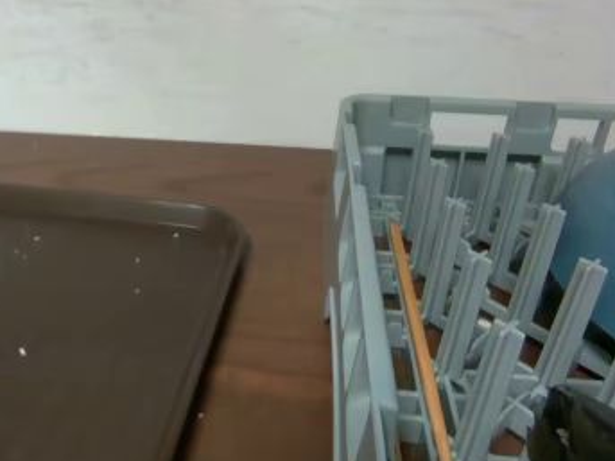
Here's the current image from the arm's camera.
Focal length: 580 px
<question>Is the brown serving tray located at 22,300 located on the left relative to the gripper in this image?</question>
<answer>Yes</answer>
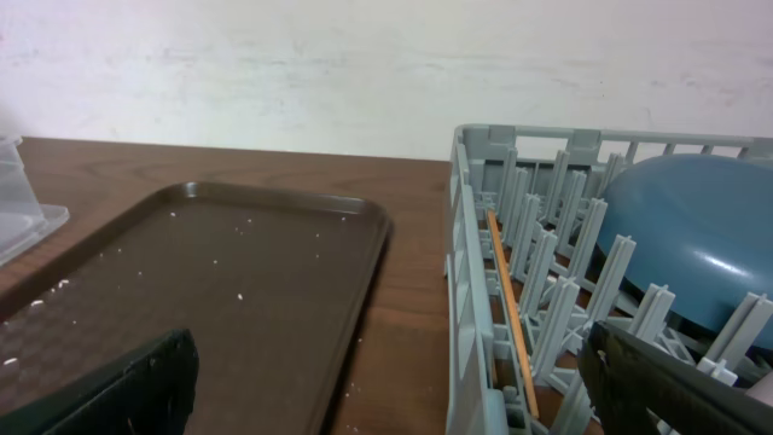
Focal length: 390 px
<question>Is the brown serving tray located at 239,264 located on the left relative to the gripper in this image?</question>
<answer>Yes</answer>
